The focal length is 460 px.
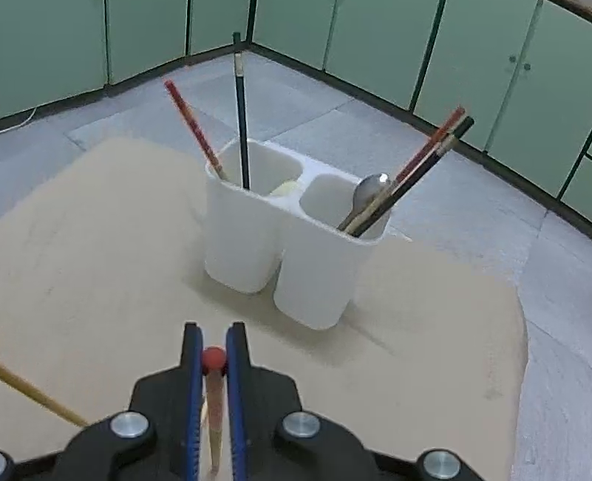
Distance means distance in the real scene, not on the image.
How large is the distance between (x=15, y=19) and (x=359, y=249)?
56.95 inches

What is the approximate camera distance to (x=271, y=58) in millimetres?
2181

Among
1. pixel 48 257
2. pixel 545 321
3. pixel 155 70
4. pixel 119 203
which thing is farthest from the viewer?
pixel 155 70

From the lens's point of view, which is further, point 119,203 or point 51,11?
point 51,11

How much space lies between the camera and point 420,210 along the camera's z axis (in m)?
1.470

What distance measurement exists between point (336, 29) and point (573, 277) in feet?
4.612

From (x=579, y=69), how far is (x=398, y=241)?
1.363m

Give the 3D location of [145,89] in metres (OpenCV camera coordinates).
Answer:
(-0.607, -0.627, 1.730)

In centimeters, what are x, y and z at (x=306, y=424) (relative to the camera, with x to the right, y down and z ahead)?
(0.3, 3.4, 8.1)

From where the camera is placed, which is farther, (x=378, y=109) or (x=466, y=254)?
(x=378, y=109)

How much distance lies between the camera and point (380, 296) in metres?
0.458

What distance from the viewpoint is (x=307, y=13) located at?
1920 mm

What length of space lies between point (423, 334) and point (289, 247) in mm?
172

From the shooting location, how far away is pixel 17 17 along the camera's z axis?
3.772 ft

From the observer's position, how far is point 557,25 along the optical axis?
4.251ft

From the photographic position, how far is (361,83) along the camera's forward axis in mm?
1947

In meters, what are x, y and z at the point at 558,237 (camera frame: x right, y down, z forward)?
(1.015, -0.004, 1.533)

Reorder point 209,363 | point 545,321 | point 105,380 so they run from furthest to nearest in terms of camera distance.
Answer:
point 545,321
point 105,380
point 209,363

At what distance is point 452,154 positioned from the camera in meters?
1.797

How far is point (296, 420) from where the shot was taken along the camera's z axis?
8.2cm

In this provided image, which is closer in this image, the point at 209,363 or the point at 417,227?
the point at 209,363

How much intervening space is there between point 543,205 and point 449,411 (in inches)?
63.00

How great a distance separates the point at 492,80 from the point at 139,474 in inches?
71.79
